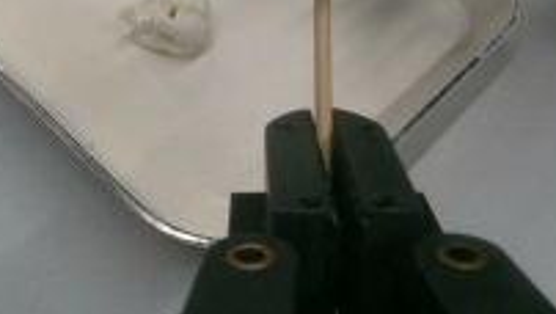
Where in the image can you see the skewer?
[323,31]

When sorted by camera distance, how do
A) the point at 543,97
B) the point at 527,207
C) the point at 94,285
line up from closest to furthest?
the point at 94,285, the point at 527,207, the point at 543,97

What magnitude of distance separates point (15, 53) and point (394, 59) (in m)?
0.117

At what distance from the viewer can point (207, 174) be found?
0.159m

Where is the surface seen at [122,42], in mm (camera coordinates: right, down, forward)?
(-47, -35, 179)

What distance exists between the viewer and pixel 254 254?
7.2 centimetres

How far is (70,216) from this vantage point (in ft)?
0.485

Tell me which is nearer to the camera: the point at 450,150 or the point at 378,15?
the point at 450,150

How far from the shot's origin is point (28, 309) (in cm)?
13.4

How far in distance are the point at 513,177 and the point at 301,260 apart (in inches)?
4.70

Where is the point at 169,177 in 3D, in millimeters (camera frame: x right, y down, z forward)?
(-29, 5, 157)

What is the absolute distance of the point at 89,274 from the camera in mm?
141

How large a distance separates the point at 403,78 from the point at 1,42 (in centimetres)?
12.2

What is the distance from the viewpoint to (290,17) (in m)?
0.195

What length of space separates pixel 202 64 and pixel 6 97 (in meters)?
0.056

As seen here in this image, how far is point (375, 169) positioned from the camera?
0.084m

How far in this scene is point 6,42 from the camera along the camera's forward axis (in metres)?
0.172
